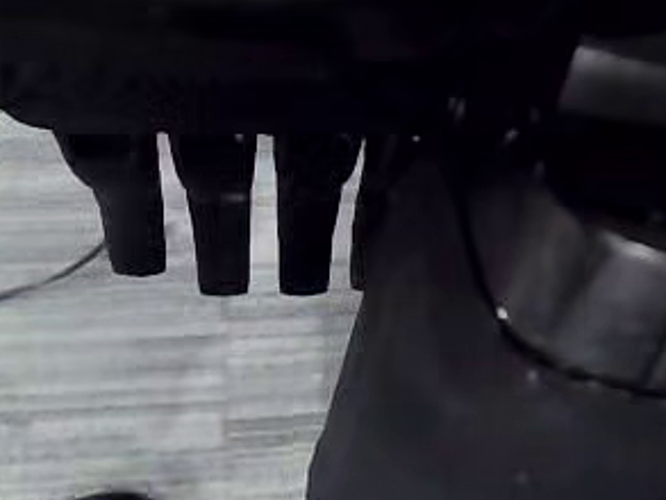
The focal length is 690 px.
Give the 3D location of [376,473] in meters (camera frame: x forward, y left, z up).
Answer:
(0.075, -0.005, -0.025)

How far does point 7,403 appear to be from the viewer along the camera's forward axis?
2.004 ft

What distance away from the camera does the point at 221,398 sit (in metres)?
0.62

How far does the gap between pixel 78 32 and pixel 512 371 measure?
0.04 metres

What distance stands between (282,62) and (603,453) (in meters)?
0.04

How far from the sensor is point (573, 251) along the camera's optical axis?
0.152 ft

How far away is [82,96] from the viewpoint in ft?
0.23

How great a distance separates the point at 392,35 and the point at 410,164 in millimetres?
14

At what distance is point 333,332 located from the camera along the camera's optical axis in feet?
2.16

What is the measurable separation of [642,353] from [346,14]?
3.2cm

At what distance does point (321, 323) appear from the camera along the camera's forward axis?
0.66 m

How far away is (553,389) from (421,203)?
0.75 inches

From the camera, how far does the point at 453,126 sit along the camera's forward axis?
0.199ft

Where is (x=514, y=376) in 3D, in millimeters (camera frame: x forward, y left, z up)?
(57, -15, -11)

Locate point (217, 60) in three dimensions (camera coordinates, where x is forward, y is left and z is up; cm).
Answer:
(6.0, 1.0, 1.5)

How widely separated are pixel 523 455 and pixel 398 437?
1.3 centimetres

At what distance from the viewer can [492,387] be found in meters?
0.06

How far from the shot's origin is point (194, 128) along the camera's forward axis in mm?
74
